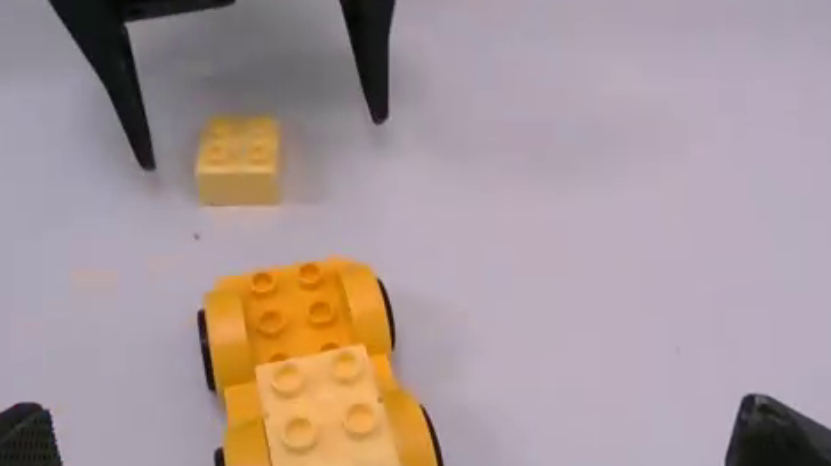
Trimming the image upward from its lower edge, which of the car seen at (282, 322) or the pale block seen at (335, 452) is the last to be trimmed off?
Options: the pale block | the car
the car
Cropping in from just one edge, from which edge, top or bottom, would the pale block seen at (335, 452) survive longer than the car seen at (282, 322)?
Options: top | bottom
top
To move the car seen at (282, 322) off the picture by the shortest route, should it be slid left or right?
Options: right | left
left
